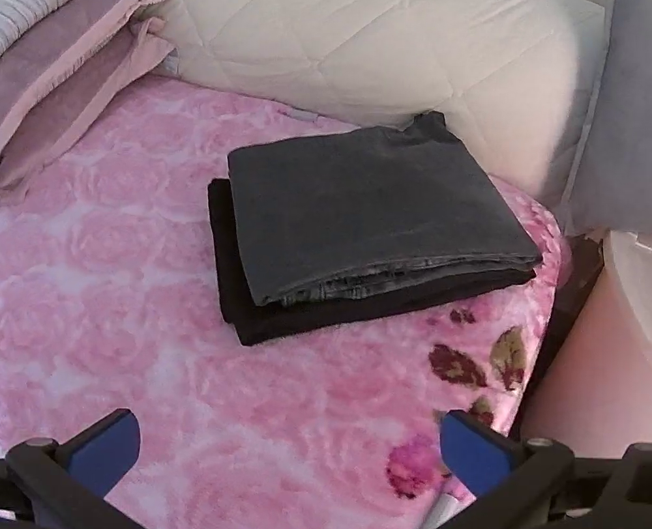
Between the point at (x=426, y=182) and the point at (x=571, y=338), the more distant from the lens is the point at (x=571, y=338).
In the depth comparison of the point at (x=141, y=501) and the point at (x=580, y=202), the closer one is the point at (x=141, y=501).
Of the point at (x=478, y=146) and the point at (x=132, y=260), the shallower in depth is the point at (x=132, y=260).
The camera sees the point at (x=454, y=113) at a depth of 0.50 m.
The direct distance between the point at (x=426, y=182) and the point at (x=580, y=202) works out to 0.18 m.
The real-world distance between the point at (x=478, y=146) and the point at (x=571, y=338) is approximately 0.27 m.
